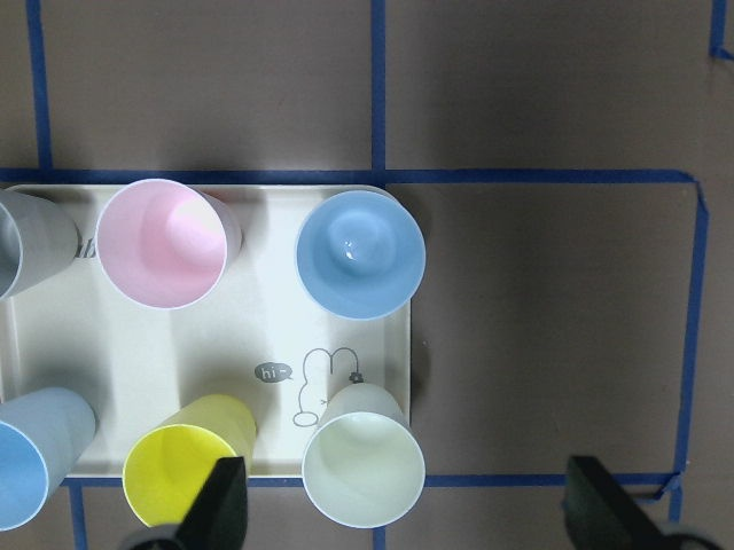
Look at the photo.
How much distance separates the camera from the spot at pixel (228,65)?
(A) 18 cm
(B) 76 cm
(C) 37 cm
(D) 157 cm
C
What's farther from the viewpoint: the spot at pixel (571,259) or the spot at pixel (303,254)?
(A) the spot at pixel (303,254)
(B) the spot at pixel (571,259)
B
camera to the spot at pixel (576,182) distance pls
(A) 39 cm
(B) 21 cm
A
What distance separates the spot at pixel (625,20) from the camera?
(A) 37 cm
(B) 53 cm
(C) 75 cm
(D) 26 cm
A
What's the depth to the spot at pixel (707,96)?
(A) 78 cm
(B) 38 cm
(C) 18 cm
B
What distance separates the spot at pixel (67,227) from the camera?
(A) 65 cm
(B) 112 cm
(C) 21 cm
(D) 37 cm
D
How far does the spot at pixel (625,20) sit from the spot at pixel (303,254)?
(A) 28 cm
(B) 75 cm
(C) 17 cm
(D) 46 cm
A
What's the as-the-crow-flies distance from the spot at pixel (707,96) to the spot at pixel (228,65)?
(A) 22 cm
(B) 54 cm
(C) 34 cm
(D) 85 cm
C
